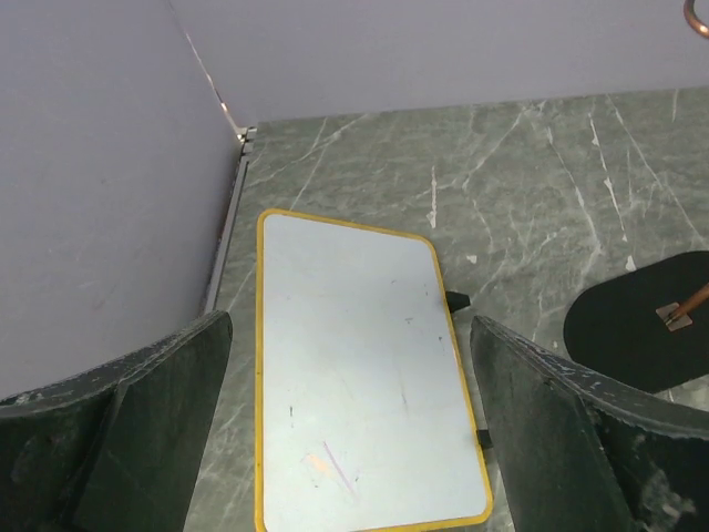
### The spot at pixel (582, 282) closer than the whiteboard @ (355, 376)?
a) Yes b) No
b

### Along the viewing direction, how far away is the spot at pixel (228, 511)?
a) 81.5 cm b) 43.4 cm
b

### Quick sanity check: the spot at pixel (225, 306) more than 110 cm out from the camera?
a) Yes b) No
b

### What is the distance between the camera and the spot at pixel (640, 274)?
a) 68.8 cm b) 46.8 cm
b

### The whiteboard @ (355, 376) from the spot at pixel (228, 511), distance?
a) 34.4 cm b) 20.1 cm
b

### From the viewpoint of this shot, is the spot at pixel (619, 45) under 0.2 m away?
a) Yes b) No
b

